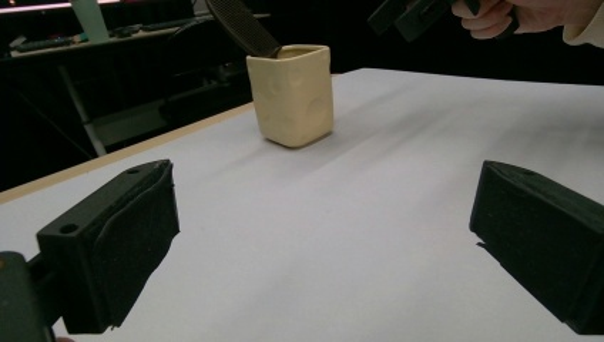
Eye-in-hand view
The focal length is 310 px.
object width the cup at x=289, y=77: 9.8 cm
the dark comb at x=235, y=17 camera depth: 36.0 cm
viewer distance to the cup at x=289, y=77: 34.3 cm
